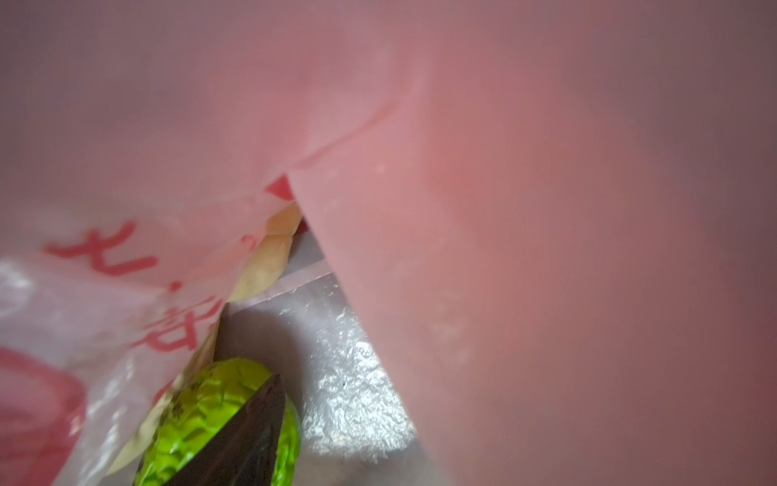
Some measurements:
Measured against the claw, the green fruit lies left.
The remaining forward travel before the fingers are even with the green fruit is three centimetres.
